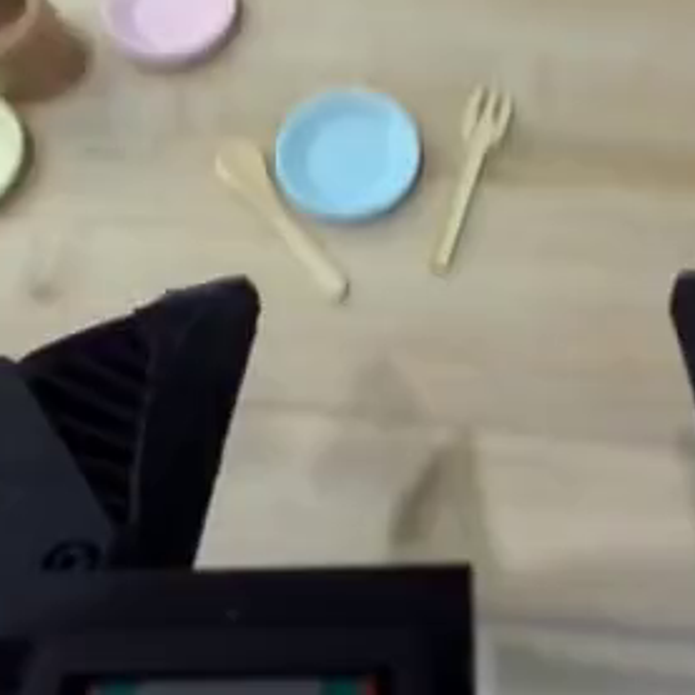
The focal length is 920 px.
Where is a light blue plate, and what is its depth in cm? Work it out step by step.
Position in the image: (350, 134)
Endpoints: (274, 154), (420, 154)
Size in pixels = 420 - 274 = 146 px
True size: about 7.9 cm
Distance = focal length * true size / size in pixels = 920 * 7.9 / 146 = 49.8 cm
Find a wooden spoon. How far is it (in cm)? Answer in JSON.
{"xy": [242, 169], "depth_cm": 50.9}
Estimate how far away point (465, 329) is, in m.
0.473
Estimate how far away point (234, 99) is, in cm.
52.8
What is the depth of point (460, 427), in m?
0.455
